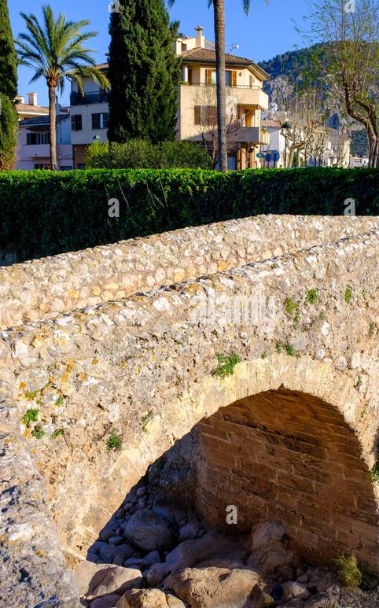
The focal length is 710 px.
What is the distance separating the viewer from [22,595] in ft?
8.31

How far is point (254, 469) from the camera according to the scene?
8848 mm

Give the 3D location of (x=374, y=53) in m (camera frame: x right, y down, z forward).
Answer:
(7.39, -9.96, 28.69)

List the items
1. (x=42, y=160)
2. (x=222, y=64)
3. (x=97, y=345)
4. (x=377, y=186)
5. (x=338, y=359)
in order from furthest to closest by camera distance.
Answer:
(x=42, y=160) → (x=222, y=64) → (x=377, y=186) → (x=338, y=359) → (x=97, y=345)

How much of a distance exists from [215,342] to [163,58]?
89.1 ft

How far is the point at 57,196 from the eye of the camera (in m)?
21.9

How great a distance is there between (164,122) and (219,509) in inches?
918

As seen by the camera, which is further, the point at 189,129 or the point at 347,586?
the point at 189,129

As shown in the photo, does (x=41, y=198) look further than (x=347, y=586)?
Yes

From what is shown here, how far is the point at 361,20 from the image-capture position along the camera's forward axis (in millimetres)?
29390

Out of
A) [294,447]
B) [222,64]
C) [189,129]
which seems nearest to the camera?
[294,447]

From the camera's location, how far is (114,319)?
16.0 feet

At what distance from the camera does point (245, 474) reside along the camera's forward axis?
8989mm

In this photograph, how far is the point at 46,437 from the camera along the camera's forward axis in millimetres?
4512

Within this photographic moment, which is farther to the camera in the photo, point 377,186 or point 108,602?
point 377,186

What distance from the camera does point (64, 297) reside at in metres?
6.64

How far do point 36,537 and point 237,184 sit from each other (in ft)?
50.4

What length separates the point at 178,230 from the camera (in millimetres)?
8079

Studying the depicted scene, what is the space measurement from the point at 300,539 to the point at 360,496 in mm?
1226

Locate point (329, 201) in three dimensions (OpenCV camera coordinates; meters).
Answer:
(3.12, -2.27, 15.96)

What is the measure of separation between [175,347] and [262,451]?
382 cm

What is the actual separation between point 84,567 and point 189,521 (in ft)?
6.18

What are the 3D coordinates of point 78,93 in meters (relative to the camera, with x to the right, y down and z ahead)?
(-7.24, -13.70, 48.31)
